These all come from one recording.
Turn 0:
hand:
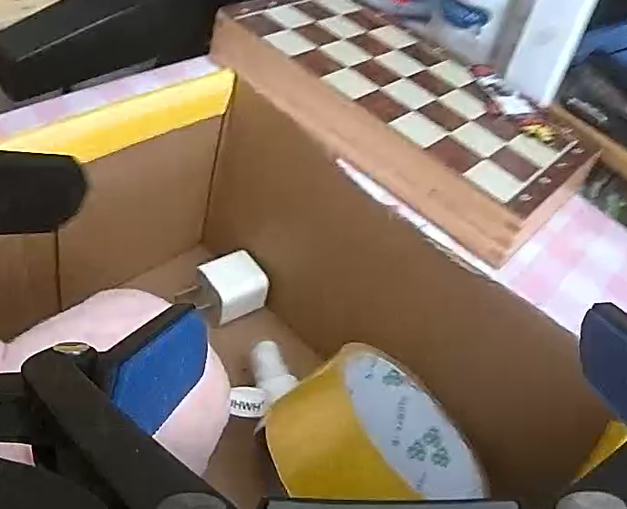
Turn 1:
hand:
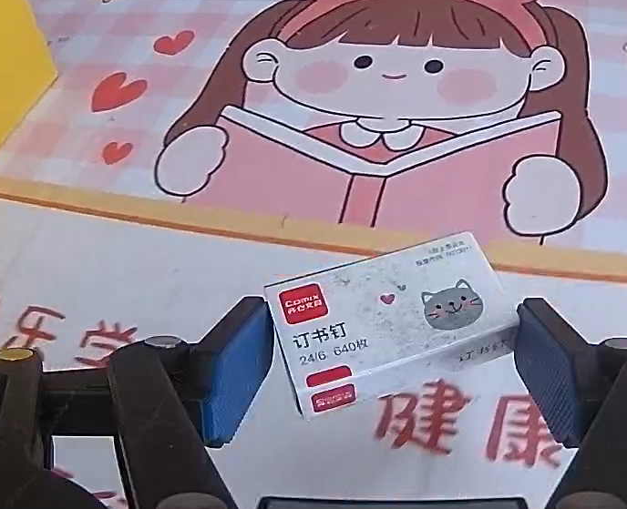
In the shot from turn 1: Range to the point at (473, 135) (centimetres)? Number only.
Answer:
29.5
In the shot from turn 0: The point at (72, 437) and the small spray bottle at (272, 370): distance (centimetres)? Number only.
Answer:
23.8
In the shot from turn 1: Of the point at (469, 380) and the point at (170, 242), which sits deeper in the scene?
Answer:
point at (170, 242)
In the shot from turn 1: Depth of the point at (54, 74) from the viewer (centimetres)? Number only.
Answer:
37.6
